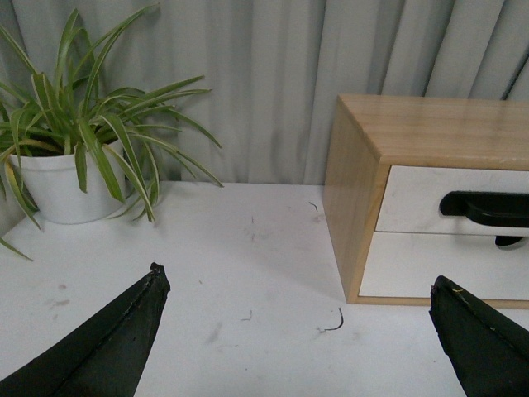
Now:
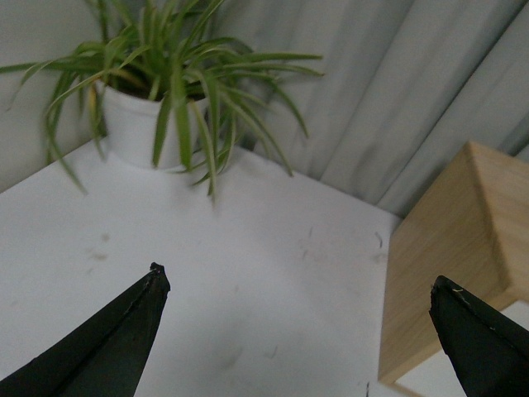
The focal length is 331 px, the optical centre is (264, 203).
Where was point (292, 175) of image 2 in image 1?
[222, 186]
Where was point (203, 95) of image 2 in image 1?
[115, 138]
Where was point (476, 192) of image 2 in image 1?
[350, 120]
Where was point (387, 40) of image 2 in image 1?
[247, 46]
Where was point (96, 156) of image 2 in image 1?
[32, 228]
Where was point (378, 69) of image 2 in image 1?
[250, 69]
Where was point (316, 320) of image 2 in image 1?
[279, 280]
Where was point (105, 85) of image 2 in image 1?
[19, 156]
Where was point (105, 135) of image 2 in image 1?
[36, 209]
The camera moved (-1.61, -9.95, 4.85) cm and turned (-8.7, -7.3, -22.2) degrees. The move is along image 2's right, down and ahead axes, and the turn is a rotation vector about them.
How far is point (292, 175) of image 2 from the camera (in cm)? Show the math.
In image 1: (222, 186)
Lens distortion: small
Corrected for the turn = (222, 186) rotated by (8.7, 7.3, 22.2) degrees = (282, 129)
Disparity in y = 129 - 175 = -46 px
Pixels from centre = 129 - 203 = -74 px
Depth = (focal length · move down - pixels from centre · move ahead) / disparity = (331 · (-9.95) - (-74) · 4.85) / (-46) = (-3293.45 - (-358.9)) / (-46) = -2934.55 / (-46) = 63.8 cm
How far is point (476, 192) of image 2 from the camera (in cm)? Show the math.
In image 1: (350, 120)
Lens distortion: small
Corrected for the turn = (350, 120) rotated by (8.7, 7.3, 22.2) degrees = (439, 112)
Disparity in y = 112 - 192 = -80 px
Pixels from centre = 112 - 203 = -91 px
Depth = (focal length · move down - pixels from centre · move ahead) / disparity = (331 · (-9.95) - (-91) · 4.85) / (-80) = (-3293.45 - (-441.35)) / (-80) = -2852.1 / (-80) = 35.7 cm
